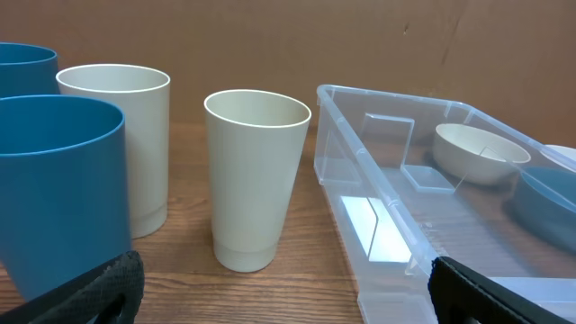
Operator: Would pulling the bowl located at x=474, y=153 to the left bring it closer to the centre of the photo?
Robot: yes
Operator: Which direction of camera yaw, left or right, would bring the container located at x=387, y=207 closer to the middle of the image?
Robot: right
Operator: After mirroring the image left-to-right, is the bowl located at x=474, y=153 on the right or left side?
Robot: left
